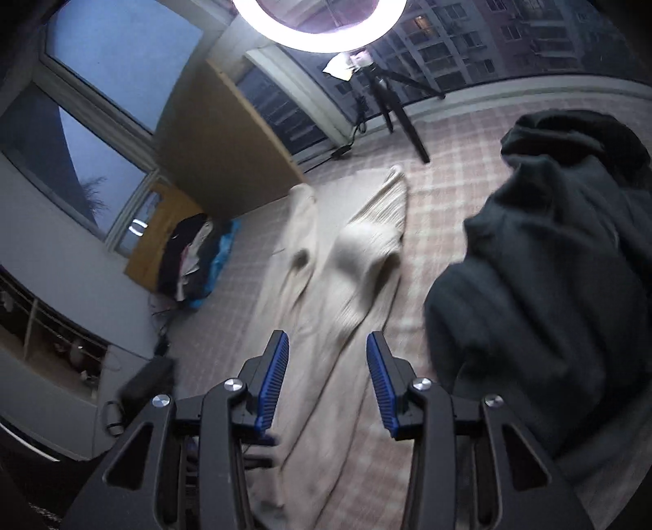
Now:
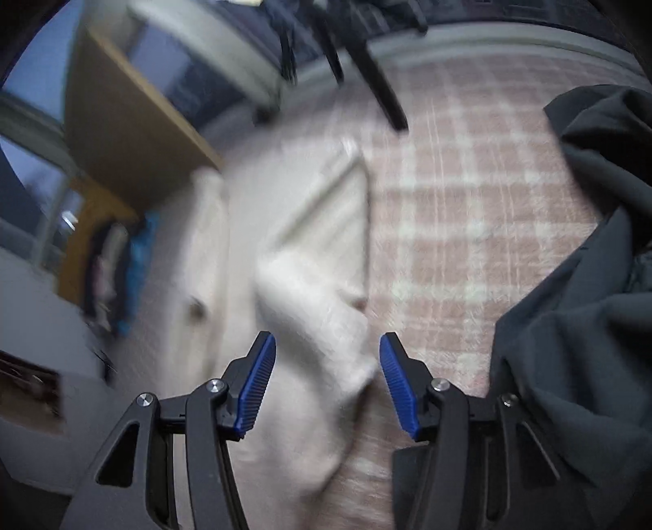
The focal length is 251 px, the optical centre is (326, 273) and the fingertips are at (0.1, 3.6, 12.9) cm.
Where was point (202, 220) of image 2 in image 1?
[300, 211]
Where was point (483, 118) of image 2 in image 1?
[470, 151]
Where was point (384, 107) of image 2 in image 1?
[417, 149]
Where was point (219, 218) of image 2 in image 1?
[312, 209]
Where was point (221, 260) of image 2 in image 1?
[315, 232]
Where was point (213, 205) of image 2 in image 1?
[307, 202]
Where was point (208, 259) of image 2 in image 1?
[306, 231]
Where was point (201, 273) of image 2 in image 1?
[302, 240]
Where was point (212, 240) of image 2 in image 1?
[308, 222]
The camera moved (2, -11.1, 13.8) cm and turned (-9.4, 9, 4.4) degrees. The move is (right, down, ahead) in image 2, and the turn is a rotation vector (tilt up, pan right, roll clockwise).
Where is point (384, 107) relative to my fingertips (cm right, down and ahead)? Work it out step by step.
In image 1: (417, 149)
Lens distortion: too large to triangulate
Depth ≈ 17.5 cm
Right of the camera ≈ 4.9 cm
Down from the camera ≈ -14.1 cm
From the fingertips = (right, down, depth) - fingertips = (4.9, -14.1, 17.5) - (0.1, 3.6, 12.9) = (4.8, -17.7, 4.6) cm
Is that point where the fingertips would close? no
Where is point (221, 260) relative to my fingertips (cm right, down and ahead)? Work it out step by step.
In image 1: (315, 232)
Lens distortion: small
With the camera's turn undone = (315, 232) rotated by (9.4, -9, -4.4) degrees = (269, 189)
Shift in y = 189 - 260 = -71 px
Pixels from centre = 189 - 273 = -84 px
Depth = (focal length × move down - pixels from centre × move ahead) / shift = (251 × (-11.1) - (-84) × 13.8) / (-71) = (-2786.1 - (-1159.2)) / (-71) = -1626.9 / (-71) = 22.9 cm
Right of the camera ≈ -10.3 cm
Down from the camera ≈ -1.3 cm
From the fingertips = (right, down, depth) - fingertips = (-10.3, -1.3, 22.9) - (0.1, 3.6, 12.9) = (-10.4, -4.9, 10.0) cm
Is that point where the fingertips would close? no
